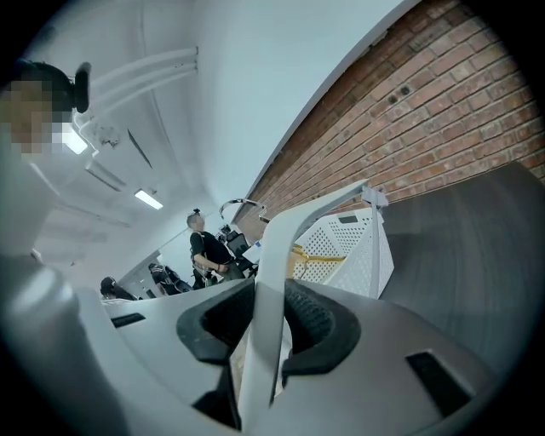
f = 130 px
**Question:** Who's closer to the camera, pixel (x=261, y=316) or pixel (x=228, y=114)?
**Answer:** Pixel (x=261, y=316)

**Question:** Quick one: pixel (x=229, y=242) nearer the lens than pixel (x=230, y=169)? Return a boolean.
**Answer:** False

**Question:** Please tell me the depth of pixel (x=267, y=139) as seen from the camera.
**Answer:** 0.832 metres

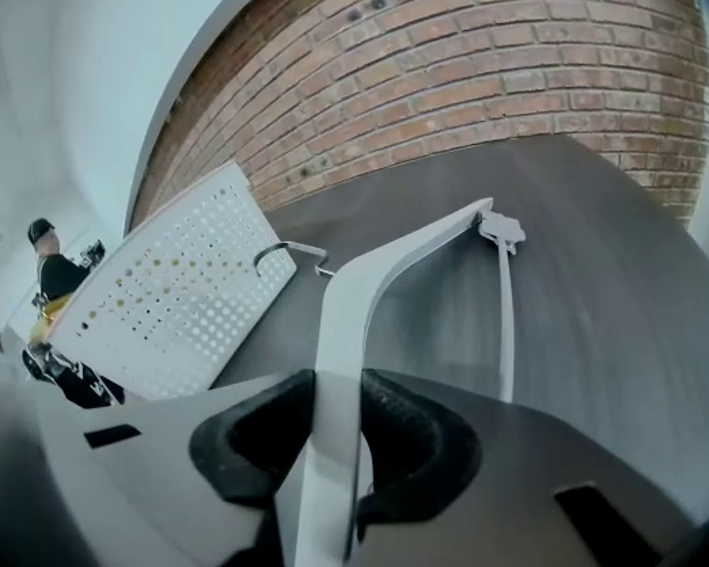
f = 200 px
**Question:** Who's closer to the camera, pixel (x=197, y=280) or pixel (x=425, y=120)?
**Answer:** Pixel (x=197, y=280)

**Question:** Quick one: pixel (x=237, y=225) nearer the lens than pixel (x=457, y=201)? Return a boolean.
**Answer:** True

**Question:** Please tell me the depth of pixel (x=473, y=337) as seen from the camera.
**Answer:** 0.169 metres

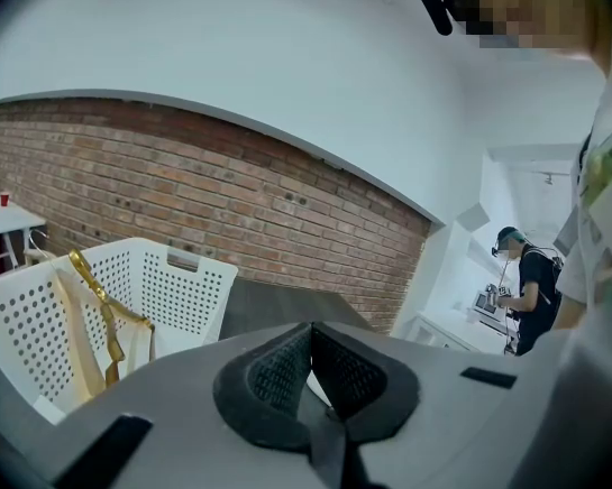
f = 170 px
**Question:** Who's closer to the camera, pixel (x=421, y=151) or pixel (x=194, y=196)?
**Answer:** Pixel (x=194, y=196)

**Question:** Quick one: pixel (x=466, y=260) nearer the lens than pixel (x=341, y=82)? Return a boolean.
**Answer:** False

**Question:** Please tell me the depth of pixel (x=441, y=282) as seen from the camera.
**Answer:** 1.108 metres

